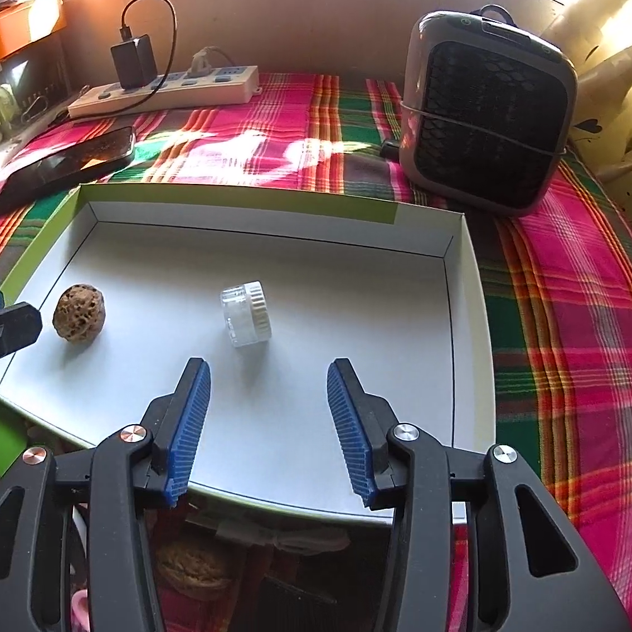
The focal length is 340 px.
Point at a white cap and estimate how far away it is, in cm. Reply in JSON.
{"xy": [244, 306], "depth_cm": 14.4}
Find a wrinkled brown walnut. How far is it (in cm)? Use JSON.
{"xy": [77, 321], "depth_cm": 15.3}
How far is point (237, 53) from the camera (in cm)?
43.0
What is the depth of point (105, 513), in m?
0.050
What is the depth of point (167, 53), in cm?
44.4
